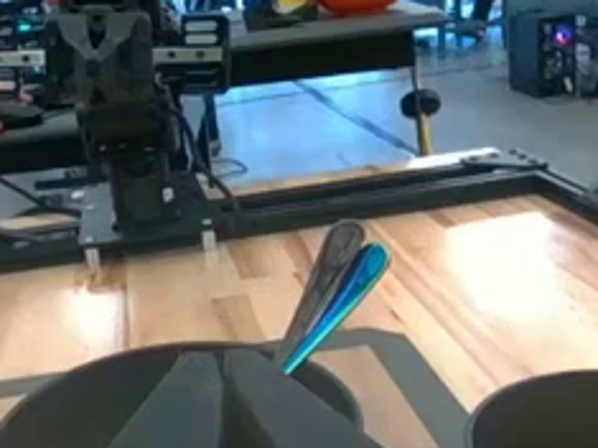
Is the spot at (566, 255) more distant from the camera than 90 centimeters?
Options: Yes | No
No
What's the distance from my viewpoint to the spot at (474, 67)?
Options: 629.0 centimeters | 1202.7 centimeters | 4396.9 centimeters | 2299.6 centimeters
629.0 centimeters
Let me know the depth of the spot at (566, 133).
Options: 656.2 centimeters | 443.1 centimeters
443.1 centimeters
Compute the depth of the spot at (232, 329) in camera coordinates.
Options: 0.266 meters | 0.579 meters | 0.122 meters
0.579 meters
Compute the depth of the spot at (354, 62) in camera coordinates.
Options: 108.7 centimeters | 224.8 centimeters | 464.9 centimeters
108.7 centimeters
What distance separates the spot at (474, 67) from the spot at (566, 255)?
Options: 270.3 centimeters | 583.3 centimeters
583.3 centimeters
